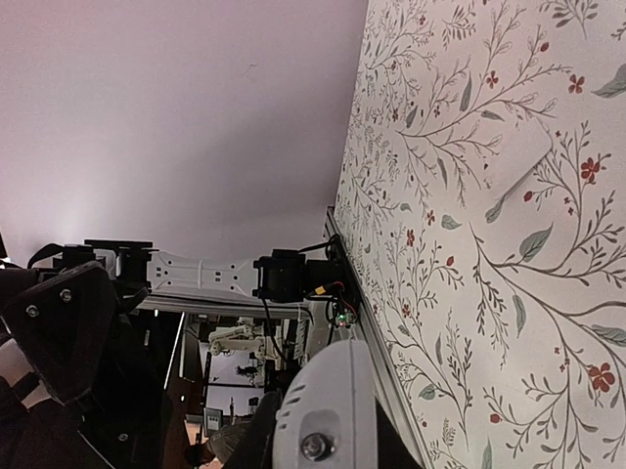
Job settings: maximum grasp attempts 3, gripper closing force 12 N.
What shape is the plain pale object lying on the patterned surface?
It is a flat rectangle.
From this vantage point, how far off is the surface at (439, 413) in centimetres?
roughly 24.6cm
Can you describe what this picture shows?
A tilted wrist-camera view shows a pale surface printed with leafy branches and red flowers, a small flat white item lying on it, a black-and-white robot arm at its edge, and a cluttered room behind.
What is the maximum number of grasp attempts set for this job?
The maximum is 3 grasp attempts.
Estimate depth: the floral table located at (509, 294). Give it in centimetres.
roughly 18.9cm
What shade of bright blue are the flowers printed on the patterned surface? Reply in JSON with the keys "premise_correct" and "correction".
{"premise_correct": false, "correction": "The printed flowers are red, not blue."}
